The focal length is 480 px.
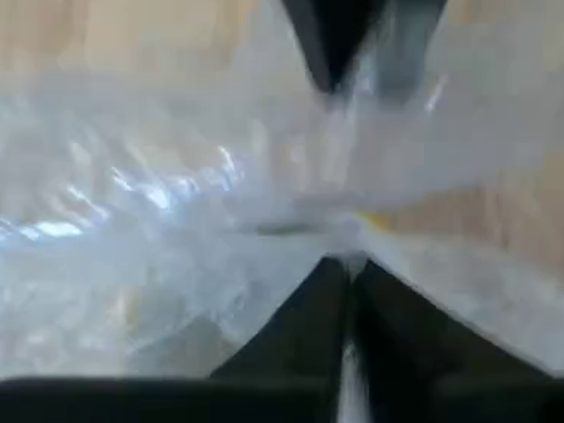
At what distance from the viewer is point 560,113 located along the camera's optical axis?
238 mm

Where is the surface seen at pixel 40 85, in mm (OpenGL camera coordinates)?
(-139, 73, -282)

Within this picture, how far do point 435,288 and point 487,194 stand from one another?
0.05 metres

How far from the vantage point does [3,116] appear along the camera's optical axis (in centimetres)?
27.8

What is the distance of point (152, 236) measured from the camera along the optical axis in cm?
24.7

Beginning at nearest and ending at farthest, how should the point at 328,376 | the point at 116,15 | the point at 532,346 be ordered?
the point at 328,376, the point at 532,346, the point at 116,15

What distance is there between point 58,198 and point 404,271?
182 mm

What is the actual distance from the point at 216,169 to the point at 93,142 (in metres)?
0.07

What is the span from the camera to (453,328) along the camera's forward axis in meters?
0.07

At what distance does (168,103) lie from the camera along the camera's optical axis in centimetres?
26.8

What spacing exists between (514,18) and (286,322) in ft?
0.83

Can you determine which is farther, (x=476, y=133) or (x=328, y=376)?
(x=476, y=133)

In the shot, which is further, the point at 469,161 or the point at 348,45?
the point at 469,161

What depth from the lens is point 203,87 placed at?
0.27 meters

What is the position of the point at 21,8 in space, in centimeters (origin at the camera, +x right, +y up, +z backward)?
(-15.8, 12.4, -29.5)

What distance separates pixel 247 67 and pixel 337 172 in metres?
0.08

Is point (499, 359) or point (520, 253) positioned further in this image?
point (520, 253)

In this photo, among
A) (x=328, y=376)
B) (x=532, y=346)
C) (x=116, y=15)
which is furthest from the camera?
(x=116, y=15)

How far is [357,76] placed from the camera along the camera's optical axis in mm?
74

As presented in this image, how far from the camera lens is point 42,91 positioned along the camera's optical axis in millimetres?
280

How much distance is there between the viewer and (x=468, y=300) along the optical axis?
226 mm

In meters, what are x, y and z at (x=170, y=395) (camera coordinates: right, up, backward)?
(-0.008, -0.013, -0.034)
